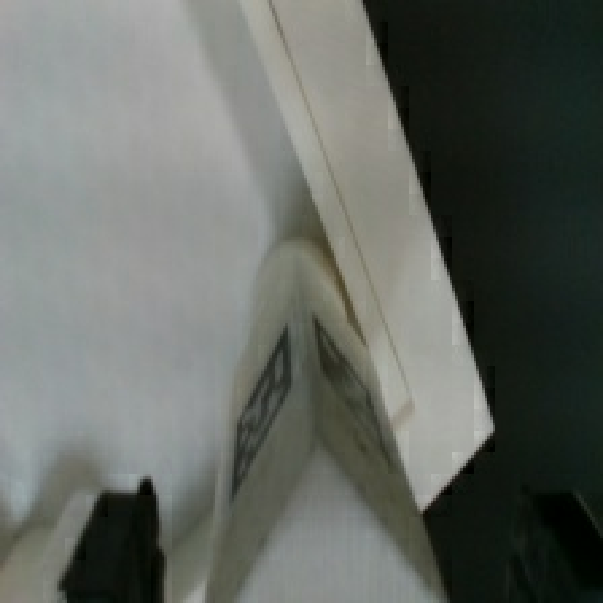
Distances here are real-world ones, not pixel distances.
The straight-line distance between the spot at [375, 327] and the spot at [160, 224] is three inches.
The distance between the camera and the spot at [429, 561] comes out to three inches.
Seen from the camera, the spot at [375, 327] lies at a depth of five inches.
